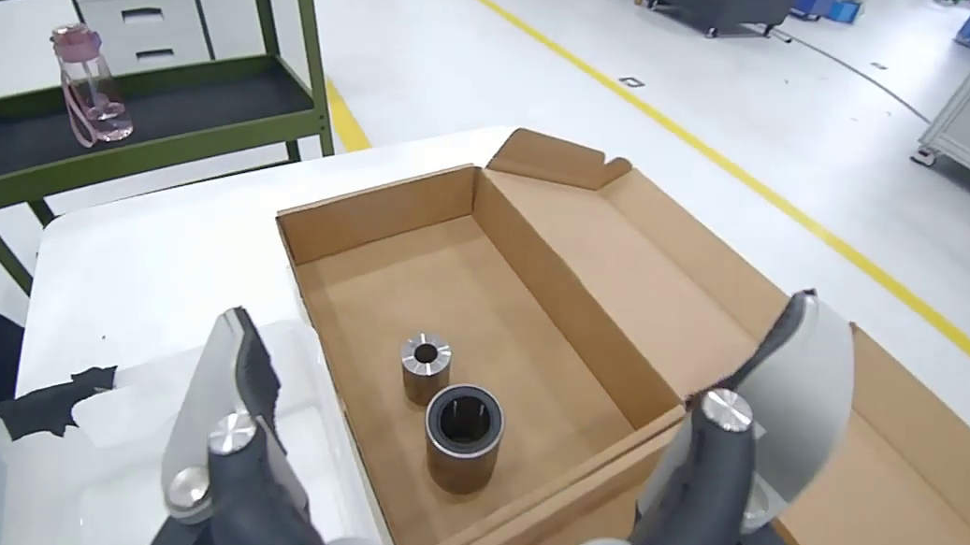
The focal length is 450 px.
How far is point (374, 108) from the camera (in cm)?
189.4
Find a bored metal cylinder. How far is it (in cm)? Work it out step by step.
Position in the image: (466, 422)
Opposite edges: (464, 384), (464, 494)
Span in pixels = 494 - 384 = 110 px
Actual span ≈ 7.9 cm
Depth = focal length * actual span / span in pixels = 450 * 7.9 / 110 = 32.3 cm
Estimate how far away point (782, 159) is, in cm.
197.8
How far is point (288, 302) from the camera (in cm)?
42.4
